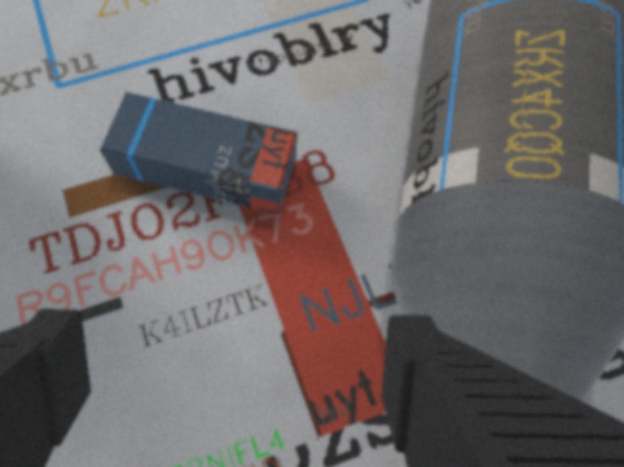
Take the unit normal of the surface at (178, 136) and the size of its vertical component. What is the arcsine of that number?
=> roughly 90 deg
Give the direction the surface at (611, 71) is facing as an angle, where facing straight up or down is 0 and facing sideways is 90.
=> roughly 22 deg
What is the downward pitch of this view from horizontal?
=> roughly 67 deg
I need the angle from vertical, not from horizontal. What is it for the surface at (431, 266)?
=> roughly 30 deg
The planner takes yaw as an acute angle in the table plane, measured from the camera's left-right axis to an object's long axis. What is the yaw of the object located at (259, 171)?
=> roughly 14 deg
